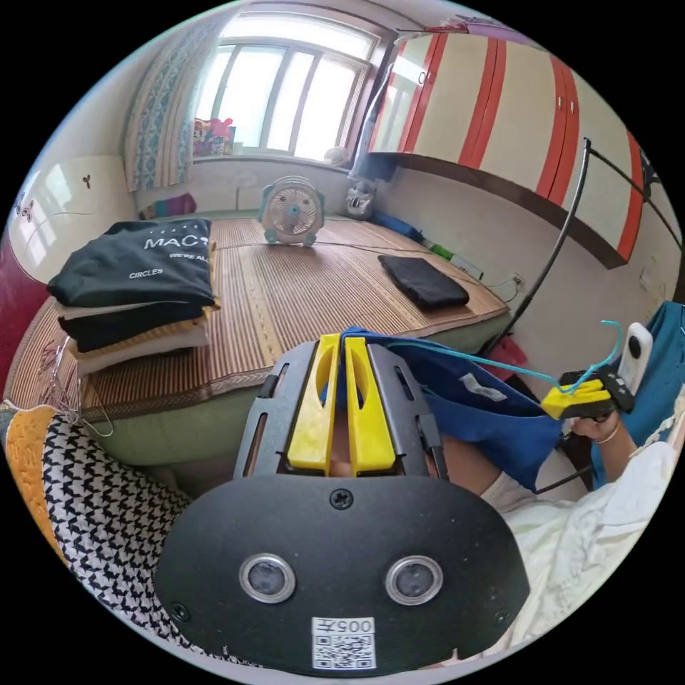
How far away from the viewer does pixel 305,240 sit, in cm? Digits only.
106.0

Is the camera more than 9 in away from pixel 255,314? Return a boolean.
True

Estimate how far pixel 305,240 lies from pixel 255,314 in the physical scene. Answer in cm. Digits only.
70.1

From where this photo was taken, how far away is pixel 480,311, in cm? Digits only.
102.6

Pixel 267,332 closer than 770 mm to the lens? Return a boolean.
True

